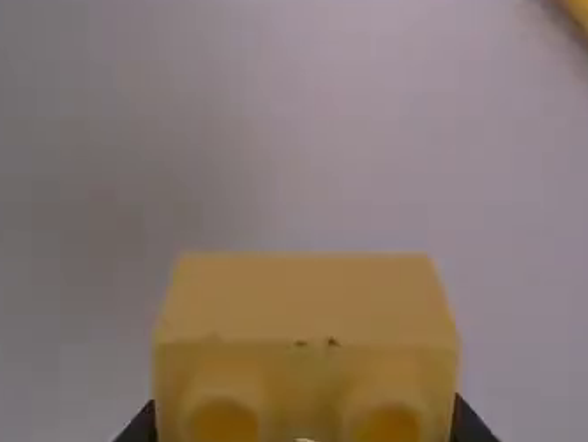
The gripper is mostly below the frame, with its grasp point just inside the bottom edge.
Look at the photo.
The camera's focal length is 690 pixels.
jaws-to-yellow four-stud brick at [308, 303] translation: 0 millimetres right, 23 millimetres up and 2 millimetres back.
